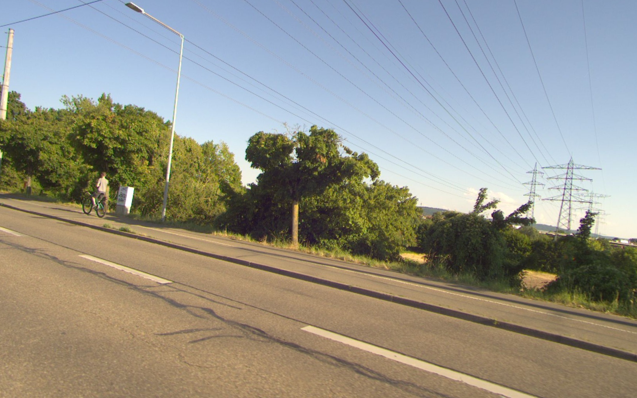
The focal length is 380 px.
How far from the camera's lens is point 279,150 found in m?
13.7

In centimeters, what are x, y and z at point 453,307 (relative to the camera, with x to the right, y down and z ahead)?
(267, 205, 736)

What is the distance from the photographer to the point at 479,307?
299 inches

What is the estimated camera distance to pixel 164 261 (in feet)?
30.5

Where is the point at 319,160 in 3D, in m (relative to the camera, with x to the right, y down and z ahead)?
(0.06, -1.22, 12.96)

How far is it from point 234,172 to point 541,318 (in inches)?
2105

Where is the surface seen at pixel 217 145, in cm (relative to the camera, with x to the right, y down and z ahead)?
(-1430, -734, 5585)

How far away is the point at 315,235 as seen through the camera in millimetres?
15478

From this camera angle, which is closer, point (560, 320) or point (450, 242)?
point (560, 320)

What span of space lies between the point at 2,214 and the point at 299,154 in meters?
12.1

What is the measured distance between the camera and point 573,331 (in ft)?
21.4

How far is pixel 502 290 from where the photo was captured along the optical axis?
9.78m

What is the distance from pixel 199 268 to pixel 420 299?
16.3 ft

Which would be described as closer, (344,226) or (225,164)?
(344,226)

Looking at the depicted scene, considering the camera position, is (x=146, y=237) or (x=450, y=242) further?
(x=450, y=242)

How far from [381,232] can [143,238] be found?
10945 millimetres

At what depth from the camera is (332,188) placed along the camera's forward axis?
1695 cm

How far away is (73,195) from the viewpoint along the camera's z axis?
94.4 ft

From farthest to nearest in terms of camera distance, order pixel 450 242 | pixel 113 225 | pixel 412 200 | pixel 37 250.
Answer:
pixel 412 200
pixel 113 225
pixel 450 242
pixel 37 250

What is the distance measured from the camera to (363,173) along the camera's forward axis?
41.9ft

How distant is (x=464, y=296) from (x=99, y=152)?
19260 millimetres

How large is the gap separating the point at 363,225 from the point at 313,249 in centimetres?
230

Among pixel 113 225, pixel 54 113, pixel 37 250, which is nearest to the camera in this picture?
pixel 37 250
